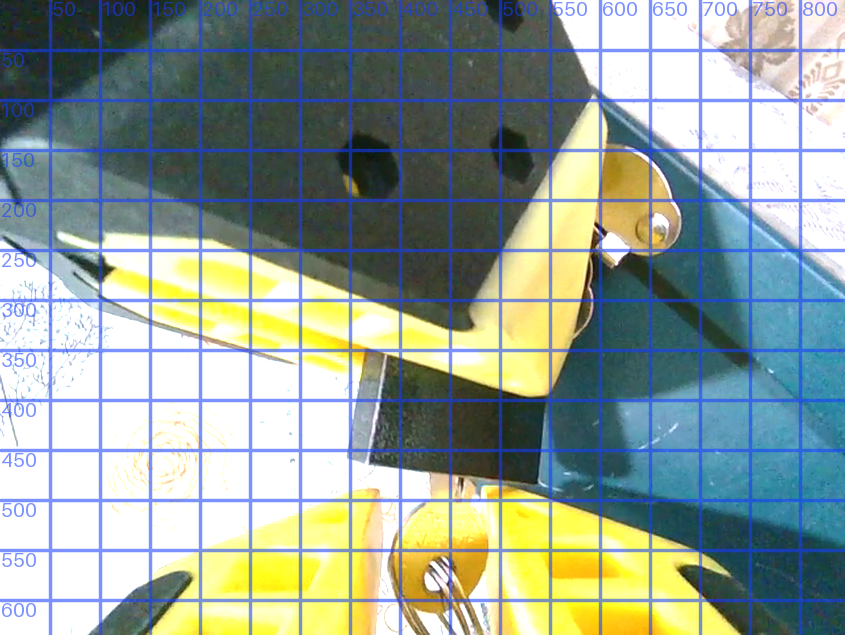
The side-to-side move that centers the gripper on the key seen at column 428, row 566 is 0.1 centimetres left.
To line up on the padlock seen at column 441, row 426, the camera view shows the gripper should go up.
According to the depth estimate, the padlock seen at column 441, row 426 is 7.0 centimetres from the camera.
